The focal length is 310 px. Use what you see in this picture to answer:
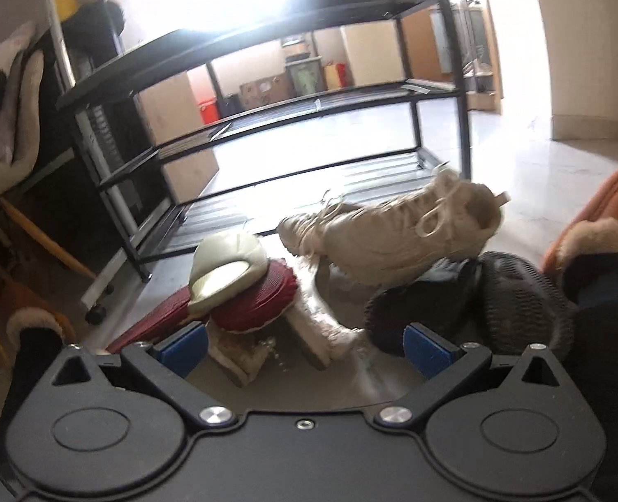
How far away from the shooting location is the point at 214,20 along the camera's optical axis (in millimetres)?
369

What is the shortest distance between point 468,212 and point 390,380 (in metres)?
0.223

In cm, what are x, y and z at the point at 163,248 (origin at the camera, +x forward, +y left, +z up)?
(76.3, 39.3, 0.6)

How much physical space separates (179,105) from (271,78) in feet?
6.378

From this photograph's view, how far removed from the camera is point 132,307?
1.965 ft

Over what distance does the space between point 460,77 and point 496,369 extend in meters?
0.539

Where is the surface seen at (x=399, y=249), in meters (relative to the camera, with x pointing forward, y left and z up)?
(0.337, -0.102, 0.002)

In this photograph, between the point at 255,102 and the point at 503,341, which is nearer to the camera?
the point at 503,341

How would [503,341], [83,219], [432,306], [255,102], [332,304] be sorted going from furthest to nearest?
[255,102] → [83,219] → [332,304] → [432,306] → [503,341]

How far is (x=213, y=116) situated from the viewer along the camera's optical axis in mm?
2597

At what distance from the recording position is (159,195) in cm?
90.2

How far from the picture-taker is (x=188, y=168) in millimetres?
1031

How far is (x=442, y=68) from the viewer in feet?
7.288

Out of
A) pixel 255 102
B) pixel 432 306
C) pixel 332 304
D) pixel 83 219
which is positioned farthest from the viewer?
pixel 255 102

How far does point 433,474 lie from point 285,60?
10.939ft

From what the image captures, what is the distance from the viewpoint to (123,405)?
0.052 metres

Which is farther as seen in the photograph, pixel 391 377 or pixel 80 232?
pixel 80 232

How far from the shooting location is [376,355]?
38.1 centimetres

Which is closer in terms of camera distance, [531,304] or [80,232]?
[531,304]

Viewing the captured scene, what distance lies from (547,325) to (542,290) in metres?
0.073

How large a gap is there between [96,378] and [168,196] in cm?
92.4

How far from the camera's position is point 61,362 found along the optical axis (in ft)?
0.204

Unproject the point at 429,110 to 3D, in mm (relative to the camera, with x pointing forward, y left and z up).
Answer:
(1487, -674, 785)
